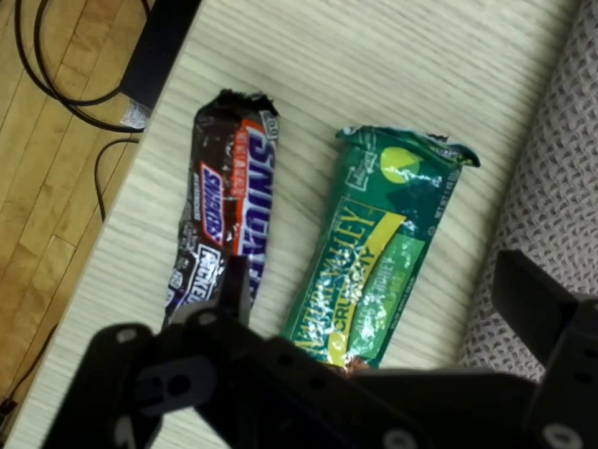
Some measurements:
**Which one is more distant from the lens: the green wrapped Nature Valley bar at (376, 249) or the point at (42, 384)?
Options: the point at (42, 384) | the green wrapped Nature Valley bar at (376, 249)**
the point at (42, 384)

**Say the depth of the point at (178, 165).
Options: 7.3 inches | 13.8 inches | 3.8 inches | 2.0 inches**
7.3 inches

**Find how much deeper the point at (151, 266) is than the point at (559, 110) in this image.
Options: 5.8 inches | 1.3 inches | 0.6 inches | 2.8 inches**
1.3 inches

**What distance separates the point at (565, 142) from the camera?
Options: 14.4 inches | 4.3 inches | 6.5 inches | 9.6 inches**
6.5 inches

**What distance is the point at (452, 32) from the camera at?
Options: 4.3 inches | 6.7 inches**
6.7 inches

